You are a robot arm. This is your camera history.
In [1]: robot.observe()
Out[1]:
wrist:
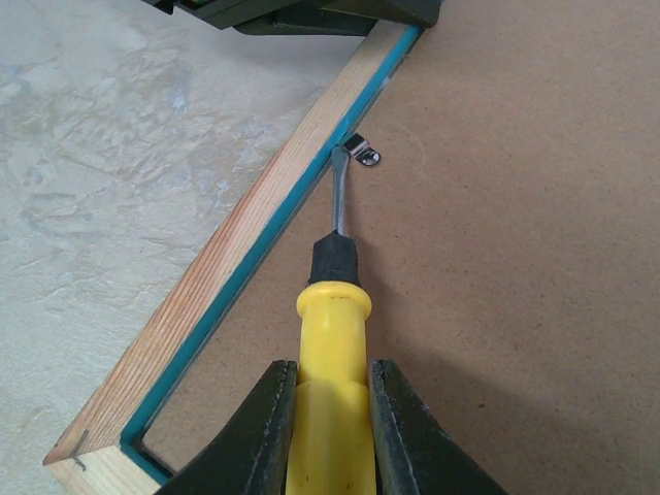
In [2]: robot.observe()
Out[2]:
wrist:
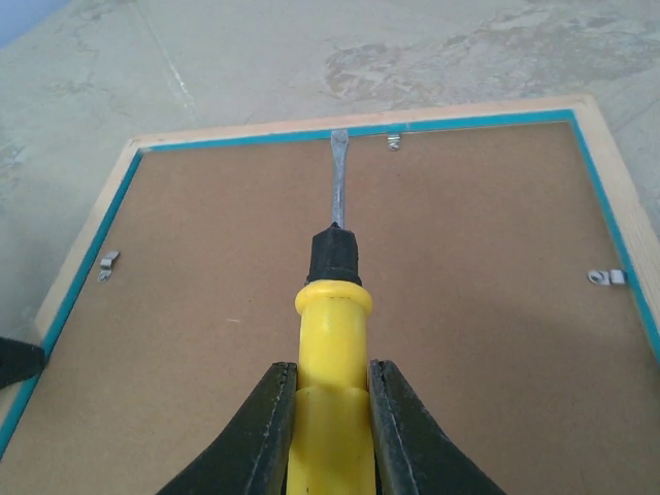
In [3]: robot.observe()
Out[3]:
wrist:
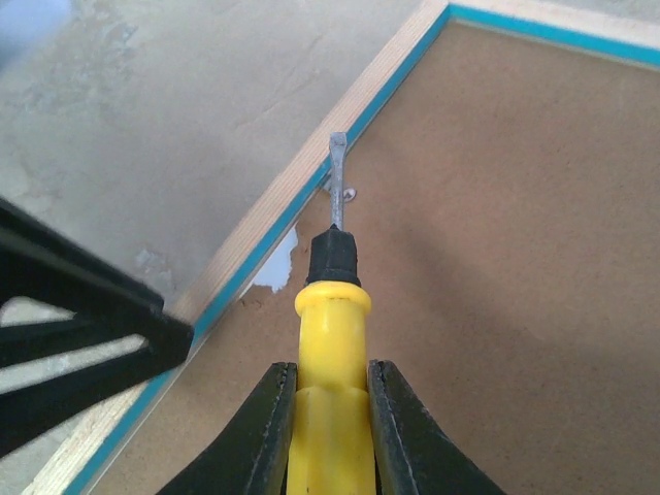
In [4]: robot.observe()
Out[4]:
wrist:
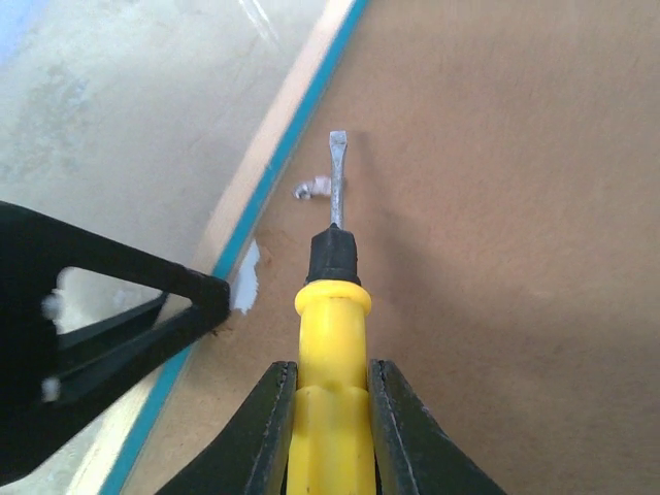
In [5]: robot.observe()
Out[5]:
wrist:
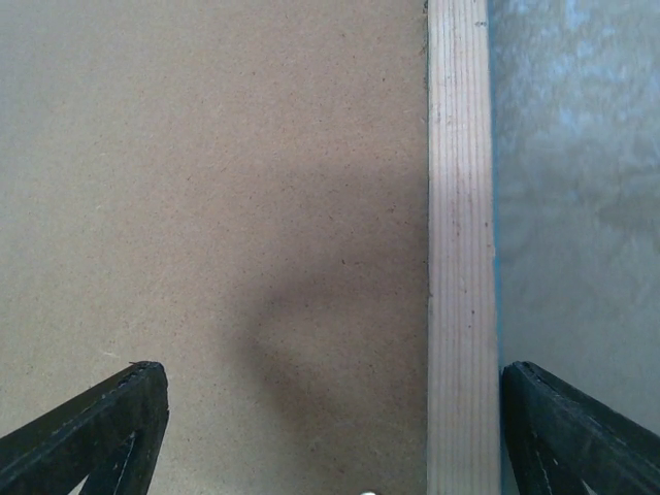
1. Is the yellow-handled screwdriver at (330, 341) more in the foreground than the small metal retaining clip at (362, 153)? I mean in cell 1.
Yes.
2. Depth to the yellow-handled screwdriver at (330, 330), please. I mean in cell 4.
3.5 in, roughly.
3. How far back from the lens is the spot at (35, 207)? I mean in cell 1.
Close to 7.1 in.
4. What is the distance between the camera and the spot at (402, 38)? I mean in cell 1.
6.7 in, roughly.
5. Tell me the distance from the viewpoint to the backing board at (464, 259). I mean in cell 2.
The depth is 8.6 in.
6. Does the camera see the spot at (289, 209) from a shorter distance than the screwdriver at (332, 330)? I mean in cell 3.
No.
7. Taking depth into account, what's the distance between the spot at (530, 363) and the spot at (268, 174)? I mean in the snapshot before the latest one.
It comes to 4.7 in.
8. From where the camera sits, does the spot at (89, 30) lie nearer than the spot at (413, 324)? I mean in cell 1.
No.
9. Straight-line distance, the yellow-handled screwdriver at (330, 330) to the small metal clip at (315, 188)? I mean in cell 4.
approx 3.3 in
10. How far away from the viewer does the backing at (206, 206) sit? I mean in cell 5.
Around 5.6 in.
